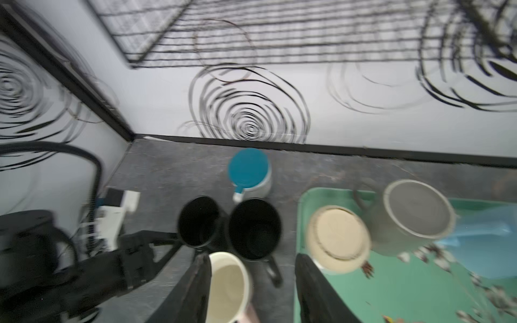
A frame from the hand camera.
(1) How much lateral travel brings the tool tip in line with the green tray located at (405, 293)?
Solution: Right by 238 mm.
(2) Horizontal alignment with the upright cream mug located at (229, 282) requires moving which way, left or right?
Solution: Left.
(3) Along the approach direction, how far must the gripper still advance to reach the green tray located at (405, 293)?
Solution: ~98 mm.
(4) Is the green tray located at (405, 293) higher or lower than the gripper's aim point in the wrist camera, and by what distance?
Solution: Down by 210 mm.
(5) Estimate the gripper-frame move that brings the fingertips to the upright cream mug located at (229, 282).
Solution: Left by 32 mm, down by 175 mm, forward by 96 mm.
